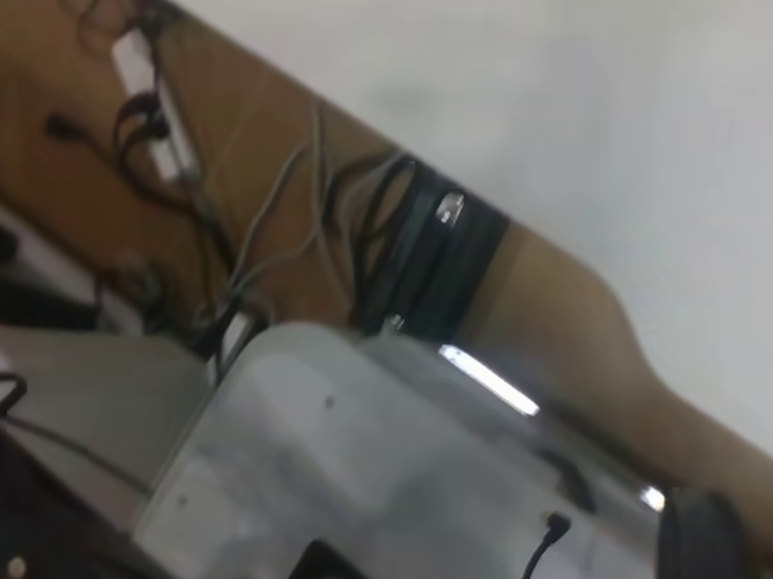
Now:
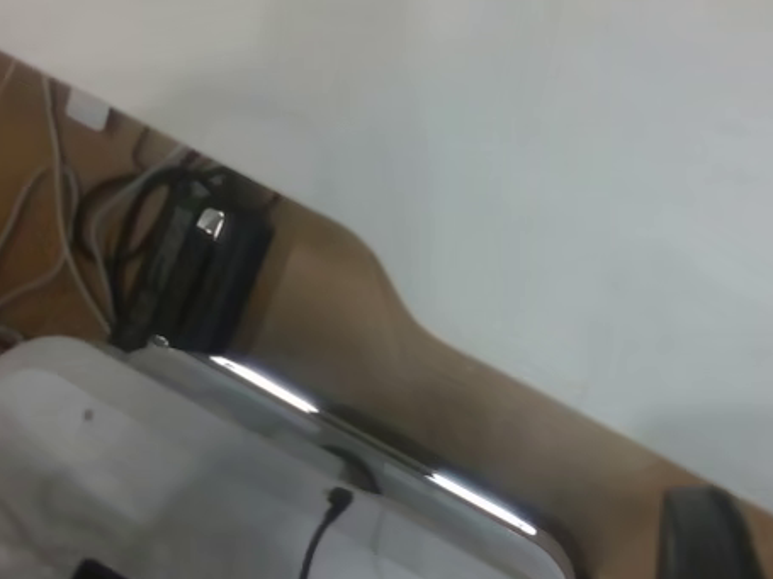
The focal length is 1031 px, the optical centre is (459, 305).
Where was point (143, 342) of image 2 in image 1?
[380, 323]
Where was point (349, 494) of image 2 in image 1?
[567, 521]
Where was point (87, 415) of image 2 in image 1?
[328, 402]
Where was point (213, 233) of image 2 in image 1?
[451, 220]
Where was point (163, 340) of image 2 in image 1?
[399, 319]
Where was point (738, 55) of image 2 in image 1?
out of view
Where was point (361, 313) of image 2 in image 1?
[588, 311]
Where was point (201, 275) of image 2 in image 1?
[437, 261]
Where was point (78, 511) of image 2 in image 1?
[312, 492]
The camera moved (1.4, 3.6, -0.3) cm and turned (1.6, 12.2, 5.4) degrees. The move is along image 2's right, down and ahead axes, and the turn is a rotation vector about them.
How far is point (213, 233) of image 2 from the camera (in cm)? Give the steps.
In image 1: (451, 220)
Lens distortion: small
Without the rotation = (451, 220) rotated by (-1.6, -12.2, -5.4) degrees = (221, 259)
Disparity in y = 259 − 233 = 26 px
Pixels from centre = 259 − 305 = -46 px
Depth = (focal length × move down − pixels from centre × move ahead) / disparity = (1031 × 3.6 − (-46) × (-0.3)) / 26 = (3711.6 − 13.8) / 26 = 3697.8 / 26 = 142.2 cm
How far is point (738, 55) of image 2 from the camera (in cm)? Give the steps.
In image 1: out of view, so can't triangulate
Depth ≈ 43.3 cm
